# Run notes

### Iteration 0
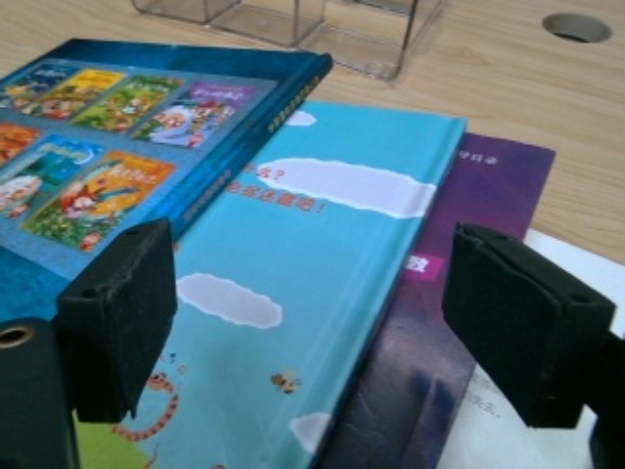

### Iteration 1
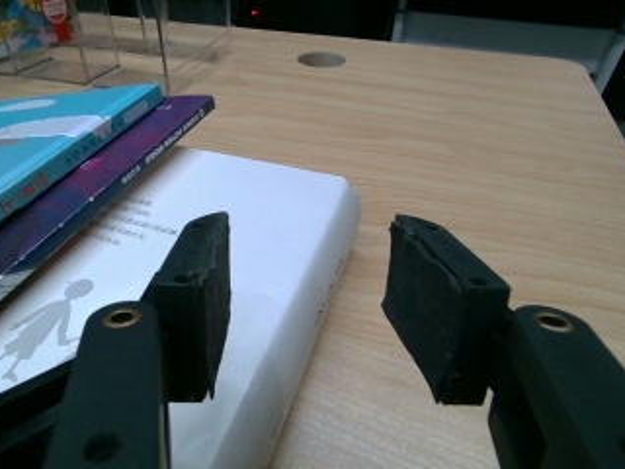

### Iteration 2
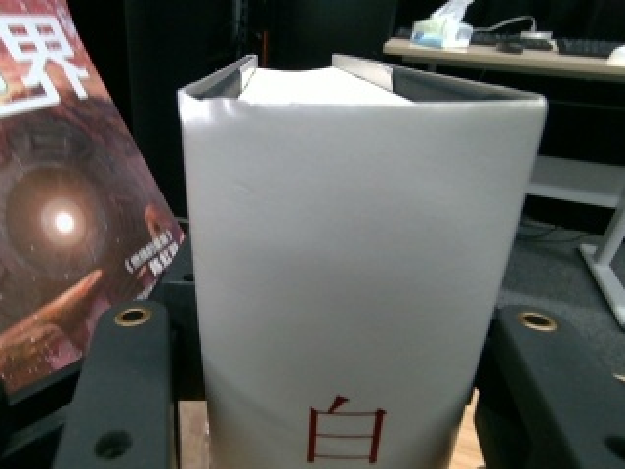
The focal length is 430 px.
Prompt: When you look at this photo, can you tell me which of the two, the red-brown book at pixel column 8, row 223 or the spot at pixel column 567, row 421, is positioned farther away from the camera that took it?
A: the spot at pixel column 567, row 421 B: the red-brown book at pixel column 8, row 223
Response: B

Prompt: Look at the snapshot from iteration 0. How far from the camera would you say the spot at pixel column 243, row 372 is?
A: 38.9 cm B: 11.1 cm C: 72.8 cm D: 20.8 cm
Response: B

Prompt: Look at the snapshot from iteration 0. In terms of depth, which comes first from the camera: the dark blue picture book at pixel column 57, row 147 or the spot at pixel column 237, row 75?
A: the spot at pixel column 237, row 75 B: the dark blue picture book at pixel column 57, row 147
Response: B

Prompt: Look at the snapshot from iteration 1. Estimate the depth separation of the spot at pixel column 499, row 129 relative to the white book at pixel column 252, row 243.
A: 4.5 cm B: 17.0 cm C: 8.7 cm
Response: B

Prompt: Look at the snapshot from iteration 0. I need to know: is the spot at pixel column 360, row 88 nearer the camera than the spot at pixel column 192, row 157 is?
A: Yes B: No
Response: B

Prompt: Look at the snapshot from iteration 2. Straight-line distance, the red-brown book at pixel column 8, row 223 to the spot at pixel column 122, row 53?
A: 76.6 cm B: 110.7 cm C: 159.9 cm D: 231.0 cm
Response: B

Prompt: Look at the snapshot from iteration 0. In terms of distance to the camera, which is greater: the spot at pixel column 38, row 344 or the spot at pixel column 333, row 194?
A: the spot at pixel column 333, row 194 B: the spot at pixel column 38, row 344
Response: A

